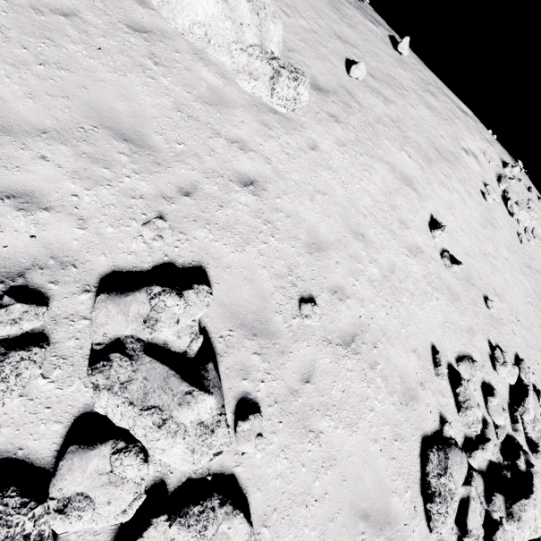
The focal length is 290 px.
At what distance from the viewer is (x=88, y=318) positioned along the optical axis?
3.85m

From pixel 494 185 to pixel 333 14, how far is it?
12.2 meters

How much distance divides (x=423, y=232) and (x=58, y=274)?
10.1m

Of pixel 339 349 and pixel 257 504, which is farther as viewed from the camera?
pixel 339 349

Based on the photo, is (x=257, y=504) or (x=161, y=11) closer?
(x=257, y=504)

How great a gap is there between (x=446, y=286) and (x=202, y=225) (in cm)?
832

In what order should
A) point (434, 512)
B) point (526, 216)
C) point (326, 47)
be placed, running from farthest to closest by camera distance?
point (526, 216)
point (326, 47)
point (434, 512)

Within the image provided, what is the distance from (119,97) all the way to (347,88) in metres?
8.31

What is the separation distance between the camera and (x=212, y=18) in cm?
694

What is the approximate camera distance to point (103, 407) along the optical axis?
3326 mm

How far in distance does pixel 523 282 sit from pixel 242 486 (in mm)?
15773

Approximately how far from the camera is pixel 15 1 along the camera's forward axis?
5.05 metres

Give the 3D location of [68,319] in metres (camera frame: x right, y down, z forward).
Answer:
(-2.61, 0.64, 3.73)

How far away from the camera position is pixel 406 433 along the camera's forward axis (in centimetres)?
628

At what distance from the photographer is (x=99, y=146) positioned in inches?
189

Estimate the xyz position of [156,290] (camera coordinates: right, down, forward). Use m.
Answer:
(-1.67, 0.29, 4.20)

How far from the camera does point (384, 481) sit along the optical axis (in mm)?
5502

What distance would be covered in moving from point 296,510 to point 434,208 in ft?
34.7

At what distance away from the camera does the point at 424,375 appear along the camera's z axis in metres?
7.32

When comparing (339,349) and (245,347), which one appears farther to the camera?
(339,349)

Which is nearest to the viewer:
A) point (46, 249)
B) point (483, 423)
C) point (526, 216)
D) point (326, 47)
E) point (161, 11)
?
point (46, 249)

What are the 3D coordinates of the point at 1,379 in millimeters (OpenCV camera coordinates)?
(-2906, 1177, 3120)

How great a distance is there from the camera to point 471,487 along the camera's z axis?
20.9 ft
